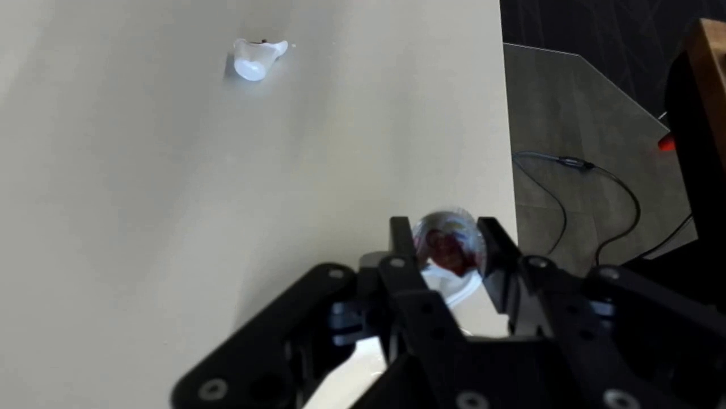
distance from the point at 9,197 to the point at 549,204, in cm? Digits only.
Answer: 140.3
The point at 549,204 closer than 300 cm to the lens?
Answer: yep
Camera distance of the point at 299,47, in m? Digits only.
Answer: 0.396
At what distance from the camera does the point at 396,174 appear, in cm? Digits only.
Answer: 35.0
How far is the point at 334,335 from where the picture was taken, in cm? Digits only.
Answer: 11.9
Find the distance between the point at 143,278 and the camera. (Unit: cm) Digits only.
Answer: 29.1
